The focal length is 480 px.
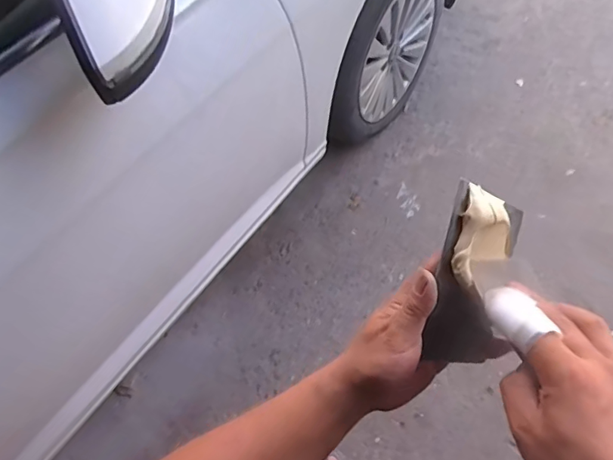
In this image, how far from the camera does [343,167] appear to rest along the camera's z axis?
5.552 ft

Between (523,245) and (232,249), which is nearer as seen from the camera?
(232,249)

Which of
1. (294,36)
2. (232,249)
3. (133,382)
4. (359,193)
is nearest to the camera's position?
(294,36)

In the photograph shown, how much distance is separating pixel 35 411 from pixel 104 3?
0.791 m

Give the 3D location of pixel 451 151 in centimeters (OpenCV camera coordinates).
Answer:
(52.0, -27.7, 167.2)

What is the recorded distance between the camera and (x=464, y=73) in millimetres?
1872

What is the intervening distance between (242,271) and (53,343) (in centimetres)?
66.8

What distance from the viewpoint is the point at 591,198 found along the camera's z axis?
1503 mm

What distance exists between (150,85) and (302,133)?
19.81 inches

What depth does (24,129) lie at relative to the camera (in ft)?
2.278

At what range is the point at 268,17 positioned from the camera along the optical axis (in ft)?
3.081

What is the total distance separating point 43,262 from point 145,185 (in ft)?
0.701

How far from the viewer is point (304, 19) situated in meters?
1.020

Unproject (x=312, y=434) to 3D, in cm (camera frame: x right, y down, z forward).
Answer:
(0.6, 15.6, 36.0)

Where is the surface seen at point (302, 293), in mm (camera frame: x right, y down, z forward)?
(-10, 203, 1511)

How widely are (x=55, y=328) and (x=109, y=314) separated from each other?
11.8 centimetres

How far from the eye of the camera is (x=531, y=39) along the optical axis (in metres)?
1.878

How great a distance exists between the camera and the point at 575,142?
163.0 centimetres

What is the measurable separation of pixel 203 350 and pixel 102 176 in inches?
31.11

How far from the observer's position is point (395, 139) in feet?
5.676

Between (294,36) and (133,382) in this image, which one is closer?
(294,36)

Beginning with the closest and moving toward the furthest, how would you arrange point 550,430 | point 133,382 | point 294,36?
point 550,430 → point 294,36 → point 133,382

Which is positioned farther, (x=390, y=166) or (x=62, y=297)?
(x=390, y=166)
